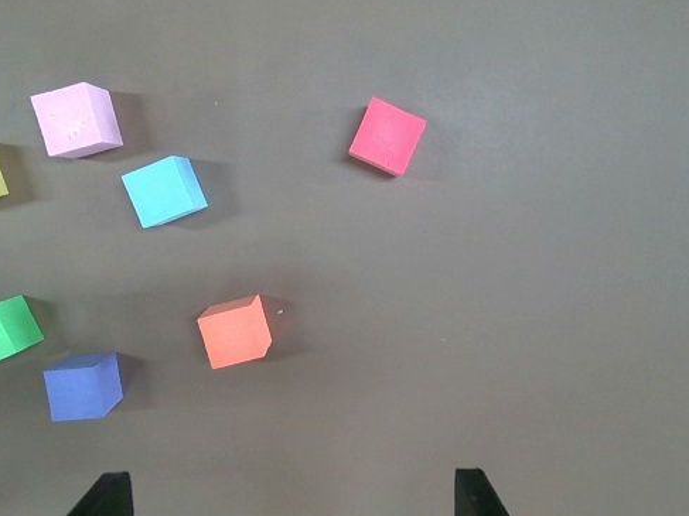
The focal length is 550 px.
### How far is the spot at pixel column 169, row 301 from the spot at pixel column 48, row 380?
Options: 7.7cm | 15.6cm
15.6cm

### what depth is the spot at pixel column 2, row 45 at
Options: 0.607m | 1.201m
0.607m

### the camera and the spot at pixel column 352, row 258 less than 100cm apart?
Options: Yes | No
Yes

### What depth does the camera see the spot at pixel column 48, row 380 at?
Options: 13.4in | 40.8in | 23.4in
23.4in

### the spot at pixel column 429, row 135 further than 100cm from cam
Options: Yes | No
No

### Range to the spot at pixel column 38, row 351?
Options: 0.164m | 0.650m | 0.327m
0.650m

